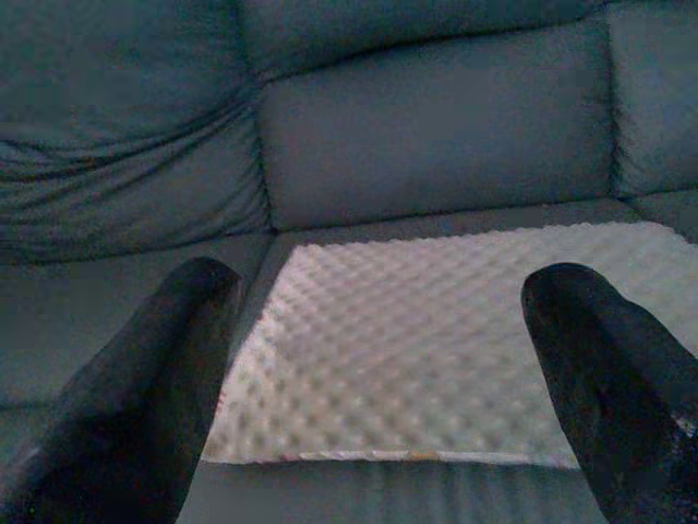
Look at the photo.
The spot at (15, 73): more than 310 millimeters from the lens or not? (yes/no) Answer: Yes
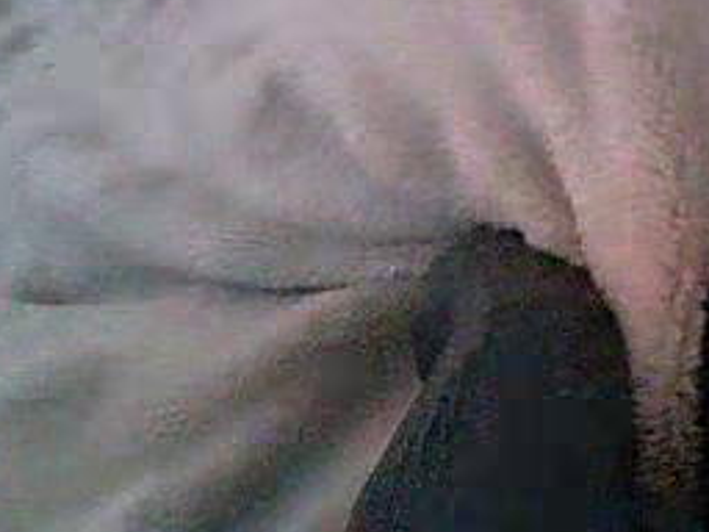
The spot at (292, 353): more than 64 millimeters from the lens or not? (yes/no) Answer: Yes
